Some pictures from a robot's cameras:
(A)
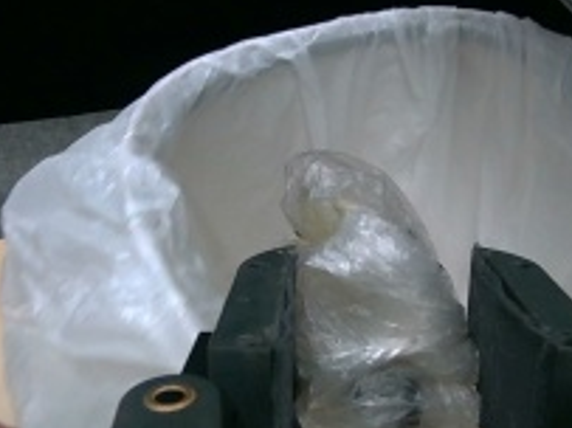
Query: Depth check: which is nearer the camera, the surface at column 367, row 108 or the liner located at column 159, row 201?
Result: The liner located at column 159, row 201
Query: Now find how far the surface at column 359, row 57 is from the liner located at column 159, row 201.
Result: 0.125 m
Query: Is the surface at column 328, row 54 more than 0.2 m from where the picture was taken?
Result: Yes
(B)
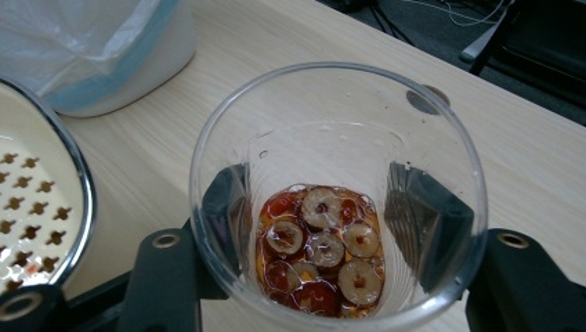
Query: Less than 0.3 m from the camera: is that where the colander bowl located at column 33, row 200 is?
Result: Yes
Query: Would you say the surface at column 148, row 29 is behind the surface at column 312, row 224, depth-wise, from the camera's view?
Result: Yes
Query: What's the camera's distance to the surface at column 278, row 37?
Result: 0.398 m
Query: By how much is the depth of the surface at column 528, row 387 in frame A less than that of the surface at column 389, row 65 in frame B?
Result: 0.304 m
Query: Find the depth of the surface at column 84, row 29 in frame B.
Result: 0.221 m
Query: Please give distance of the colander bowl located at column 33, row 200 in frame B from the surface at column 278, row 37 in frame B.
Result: 0.337 m
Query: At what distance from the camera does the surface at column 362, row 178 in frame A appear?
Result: 0.122 m
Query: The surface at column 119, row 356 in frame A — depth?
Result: 0.165 m
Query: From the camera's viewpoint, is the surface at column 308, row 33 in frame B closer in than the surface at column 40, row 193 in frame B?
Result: No
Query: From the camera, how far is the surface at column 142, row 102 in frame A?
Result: 0.208 m
